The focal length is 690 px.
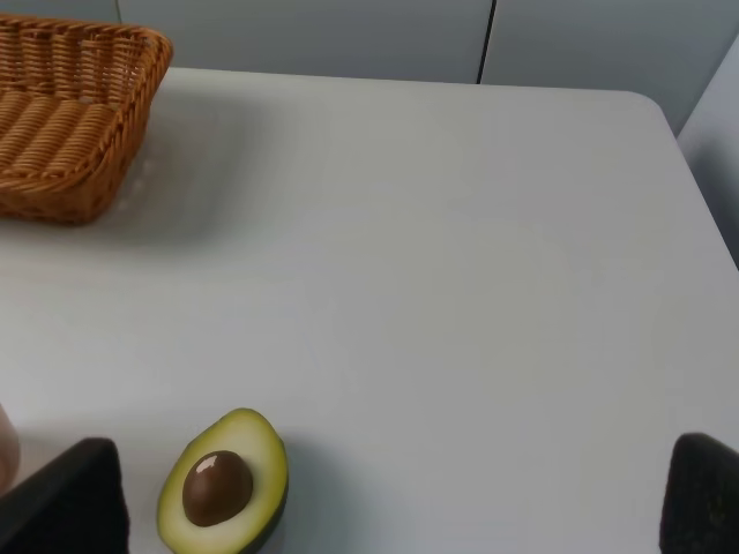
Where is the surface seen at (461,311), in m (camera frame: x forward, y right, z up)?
(0.478, 0.065, -0.020)

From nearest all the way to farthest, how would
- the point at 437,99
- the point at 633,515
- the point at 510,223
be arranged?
the point at 633,515
the point at 510,223
the point at 437,99

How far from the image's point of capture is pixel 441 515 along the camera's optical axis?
0.384 metres

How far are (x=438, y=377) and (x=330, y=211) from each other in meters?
0.165

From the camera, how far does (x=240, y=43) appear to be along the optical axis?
745 millimetres

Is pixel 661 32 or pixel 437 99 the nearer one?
pixel 437 99

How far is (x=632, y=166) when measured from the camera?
0.591 metres

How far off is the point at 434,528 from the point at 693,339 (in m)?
0.227

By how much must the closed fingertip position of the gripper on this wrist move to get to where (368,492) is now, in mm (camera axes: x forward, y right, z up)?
(270, -4, -87)

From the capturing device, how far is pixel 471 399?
43.2cm

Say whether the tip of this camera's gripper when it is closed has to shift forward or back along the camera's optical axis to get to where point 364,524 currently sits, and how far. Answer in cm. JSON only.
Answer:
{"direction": "forward", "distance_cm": 25.8}

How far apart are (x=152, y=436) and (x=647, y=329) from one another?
0.327m

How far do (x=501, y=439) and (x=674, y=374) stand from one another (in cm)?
12.9

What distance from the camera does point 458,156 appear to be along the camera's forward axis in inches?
23.13

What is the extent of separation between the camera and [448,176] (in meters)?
0.570

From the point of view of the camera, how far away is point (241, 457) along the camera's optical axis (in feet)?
1.194

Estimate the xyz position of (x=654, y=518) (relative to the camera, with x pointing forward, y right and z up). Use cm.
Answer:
(38.9, 15.9, -13.1)

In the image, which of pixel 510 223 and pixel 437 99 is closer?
pixel 510 223

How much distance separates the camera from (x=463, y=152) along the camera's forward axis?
0.591 meters

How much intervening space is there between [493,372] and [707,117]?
44.1 cm

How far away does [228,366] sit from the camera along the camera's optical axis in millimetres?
438

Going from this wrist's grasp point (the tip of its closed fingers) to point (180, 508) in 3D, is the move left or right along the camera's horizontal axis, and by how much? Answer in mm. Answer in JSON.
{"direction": "left", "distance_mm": 95}

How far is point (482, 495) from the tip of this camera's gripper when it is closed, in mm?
293

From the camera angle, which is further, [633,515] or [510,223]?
[510,223]

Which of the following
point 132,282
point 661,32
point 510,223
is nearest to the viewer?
point 132,282

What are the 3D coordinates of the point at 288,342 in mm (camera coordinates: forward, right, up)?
(452, -51, -39)

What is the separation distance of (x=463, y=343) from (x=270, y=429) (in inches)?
5.79
